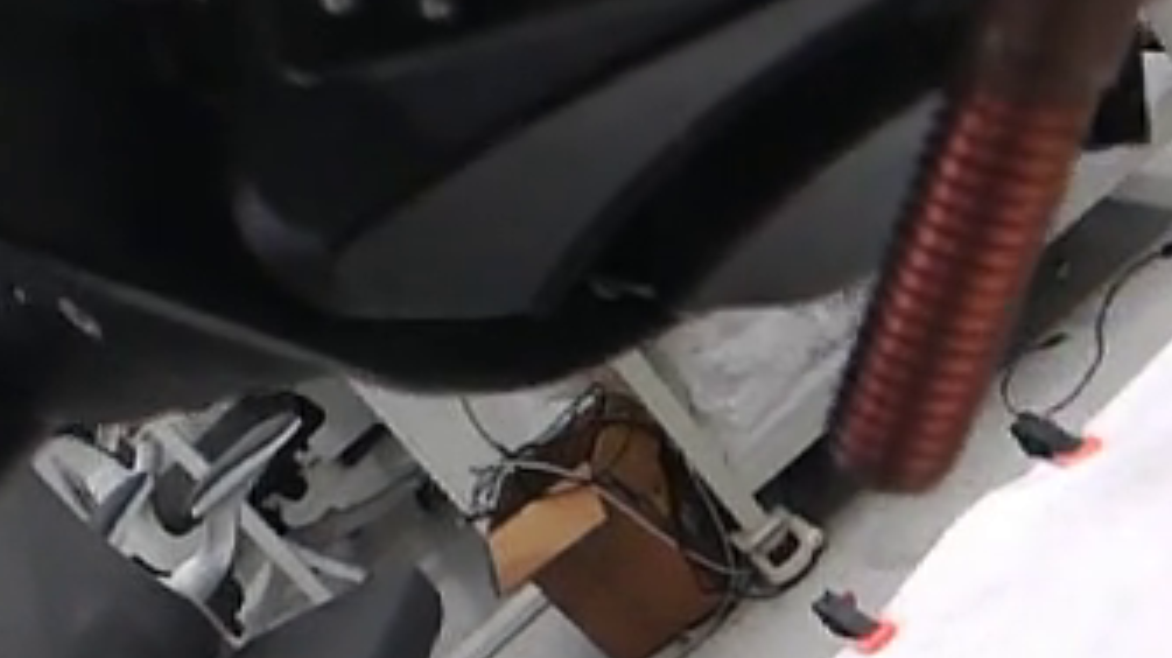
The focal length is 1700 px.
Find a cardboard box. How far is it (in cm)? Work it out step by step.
Location: (624, 582)
Opposite edges: (542, 450), (666, 644)
Size in the image = sqrt((666 - 542)**2 + (644 - 450)**2) = 230 px
Real size ~ 36.6 cm
Depth = focal length * real size / size in the image = 1700 * 36.6 / 230 = 270.5 cm
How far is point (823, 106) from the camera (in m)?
0.120
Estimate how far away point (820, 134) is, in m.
0.125
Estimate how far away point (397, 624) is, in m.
2.216
